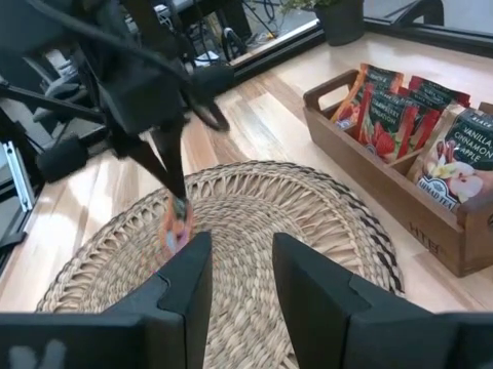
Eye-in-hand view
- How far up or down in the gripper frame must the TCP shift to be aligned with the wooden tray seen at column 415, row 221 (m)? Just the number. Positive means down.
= 0.055
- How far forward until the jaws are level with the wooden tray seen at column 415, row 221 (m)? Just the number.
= 0.126
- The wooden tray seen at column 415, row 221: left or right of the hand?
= right
